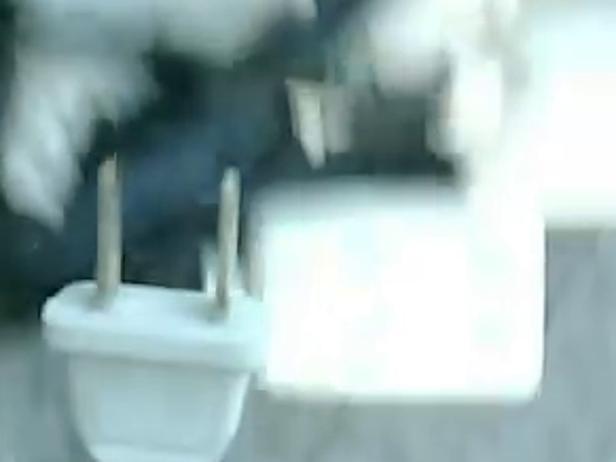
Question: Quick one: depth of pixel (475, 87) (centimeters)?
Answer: I'd estimate 15.1 cm.

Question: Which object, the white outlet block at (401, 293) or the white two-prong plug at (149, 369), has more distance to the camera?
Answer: The farther one is the white outlet block.

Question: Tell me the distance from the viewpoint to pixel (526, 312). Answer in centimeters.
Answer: Estimated at 16.1 cm.

